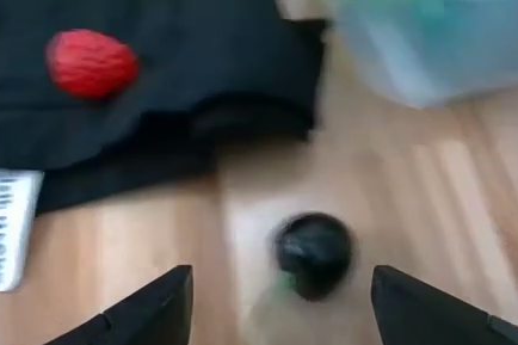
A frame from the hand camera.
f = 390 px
1. Moving a pointer rightward across the image, is the small dark berry at pixel [314, 251] reached after the red berry at pixel [91, 62]?
yes
2. Suppose a detector swapped the horizontal pixel positions of the small dark berry at pixel [314, 251] and the red berry at pixel [91, 62], with x growing rightward. Would the x-value it gives the red berry at pixel [91, 62] be too small or too large?
too large
